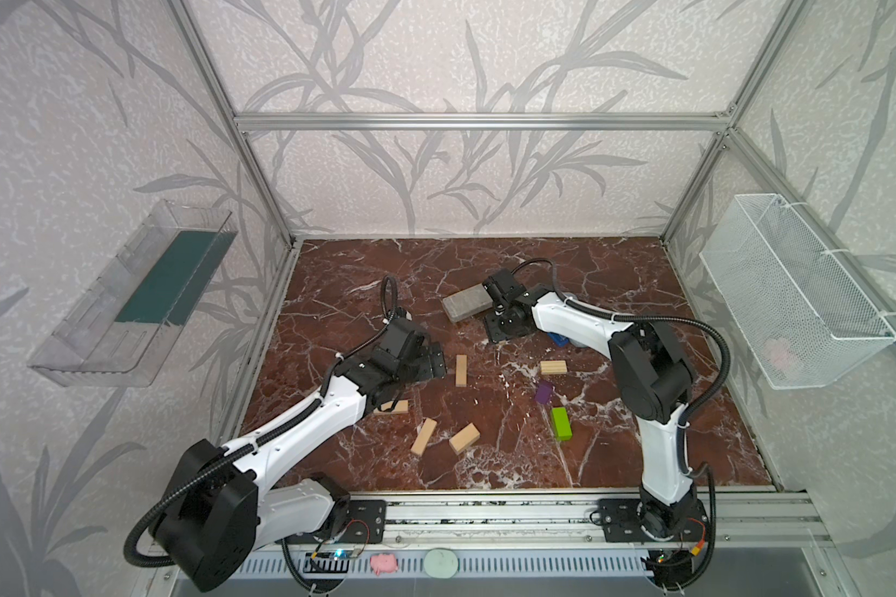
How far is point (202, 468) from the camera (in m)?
0.412
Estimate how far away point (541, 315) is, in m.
0.694
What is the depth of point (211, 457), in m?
0.427
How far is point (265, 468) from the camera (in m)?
0.435
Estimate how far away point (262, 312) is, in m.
1.126
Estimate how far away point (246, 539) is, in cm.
43.0
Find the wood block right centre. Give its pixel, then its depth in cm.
(548, 366), 95.8 cm
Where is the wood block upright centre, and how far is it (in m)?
(462, 376), 0.940 m
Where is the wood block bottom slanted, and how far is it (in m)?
(430, 425), 0.867 m
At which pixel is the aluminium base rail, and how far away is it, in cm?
(469, 522), 76.3 cm
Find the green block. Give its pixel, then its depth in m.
(562, 425), 0.848 m
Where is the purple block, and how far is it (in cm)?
(544, 393), 91.6 cm
